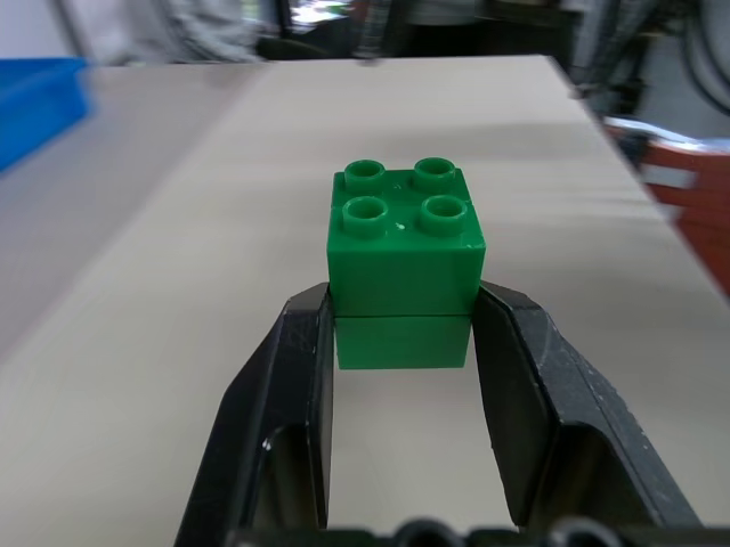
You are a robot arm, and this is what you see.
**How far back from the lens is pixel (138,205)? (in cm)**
about 35.4 centimetres

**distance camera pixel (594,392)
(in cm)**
about 6.4 centimetres

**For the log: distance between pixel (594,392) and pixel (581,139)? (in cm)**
about 39.5 centimetres

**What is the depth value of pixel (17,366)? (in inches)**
about 9.1 inches

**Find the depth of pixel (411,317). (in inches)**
about 4.0 inches

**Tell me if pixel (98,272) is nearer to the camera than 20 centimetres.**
no

